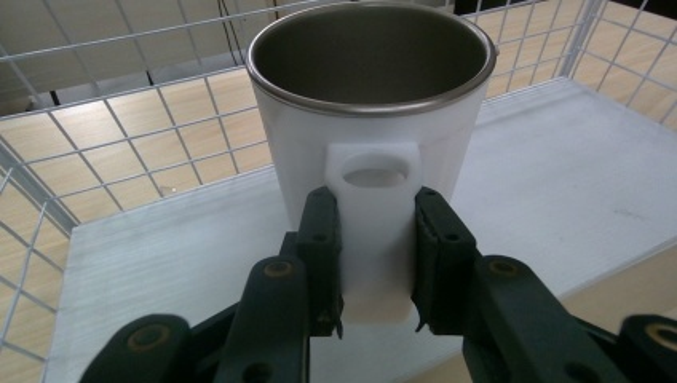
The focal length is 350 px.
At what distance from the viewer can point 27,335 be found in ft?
0.58

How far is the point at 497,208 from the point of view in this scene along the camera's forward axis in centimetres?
20.1

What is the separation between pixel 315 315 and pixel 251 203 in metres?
0.14

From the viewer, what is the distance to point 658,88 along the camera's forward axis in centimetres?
30.6

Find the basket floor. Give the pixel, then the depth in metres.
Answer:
(558, 184), 0.211 metres

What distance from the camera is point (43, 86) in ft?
4.96

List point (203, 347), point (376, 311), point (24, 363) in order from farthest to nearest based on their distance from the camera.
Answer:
point (24, 363) → point (376, 311) → point (203, 347)

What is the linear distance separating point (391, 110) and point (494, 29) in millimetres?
397

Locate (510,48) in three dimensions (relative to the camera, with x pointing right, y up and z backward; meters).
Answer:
(0.185, 0.154, -0.371)

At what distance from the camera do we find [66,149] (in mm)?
285

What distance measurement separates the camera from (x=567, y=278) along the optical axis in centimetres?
16.8

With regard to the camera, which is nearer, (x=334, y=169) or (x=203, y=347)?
(x=203, y=347)

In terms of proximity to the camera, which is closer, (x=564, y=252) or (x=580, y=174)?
(x=564, y=252)

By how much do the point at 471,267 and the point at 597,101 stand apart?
0.28m

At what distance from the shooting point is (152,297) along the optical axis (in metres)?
0.17

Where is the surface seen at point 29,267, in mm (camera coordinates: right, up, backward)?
(-182, -45, -203)

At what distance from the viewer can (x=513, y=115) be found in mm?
264

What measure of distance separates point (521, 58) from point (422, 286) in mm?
354

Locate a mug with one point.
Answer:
(371,120)
